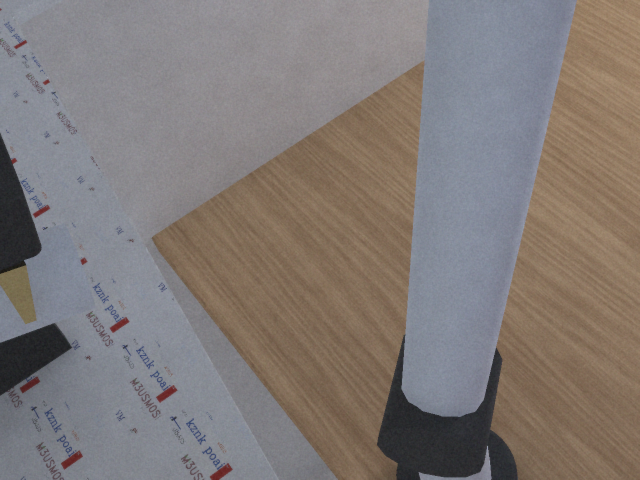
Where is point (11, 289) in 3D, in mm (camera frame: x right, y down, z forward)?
(-206, 33, 620)

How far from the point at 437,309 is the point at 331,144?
59.1cm

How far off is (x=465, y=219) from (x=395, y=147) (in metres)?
0.63

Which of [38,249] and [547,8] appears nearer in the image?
[547,8]

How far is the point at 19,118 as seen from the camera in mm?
2413

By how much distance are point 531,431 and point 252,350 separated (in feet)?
0.94

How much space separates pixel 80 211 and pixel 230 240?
3.961 feet

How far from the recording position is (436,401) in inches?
24.60

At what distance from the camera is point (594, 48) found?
1112mm

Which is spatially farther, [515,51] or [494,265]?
[494,265]

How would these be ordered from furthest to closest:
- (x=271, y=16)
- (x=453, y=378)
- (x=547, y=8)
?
(x=271, y=16) > (x=453, y=378) > (x=547, y=8)

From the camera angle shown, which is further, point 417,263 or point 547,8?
point 417,263

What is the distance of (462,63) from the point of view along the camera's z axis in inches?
14.95

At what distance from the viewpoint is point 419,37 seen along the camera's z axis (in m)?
1.13

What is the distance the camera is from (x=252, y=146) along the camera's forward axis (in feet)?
3.53

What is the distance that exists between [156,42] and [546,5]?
62.4 centimetres

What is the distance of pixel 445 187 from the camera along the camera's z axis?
1.466 feet

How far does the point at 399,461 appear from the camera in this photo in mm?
690

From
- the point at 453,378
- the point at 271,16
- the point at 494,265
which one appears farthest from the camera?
the point at 271,16

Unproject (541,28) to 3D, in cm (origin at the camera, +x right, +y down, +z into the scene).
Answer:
(8.6, -8.2, 36.2)

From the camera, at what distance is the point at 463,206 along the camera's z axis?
452mm

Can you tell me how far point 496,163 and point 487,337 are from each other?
6.68 inches

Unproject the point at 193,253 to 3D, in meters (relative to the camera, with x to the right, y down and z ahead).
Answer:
(-0.142, 0.015, 1.041)
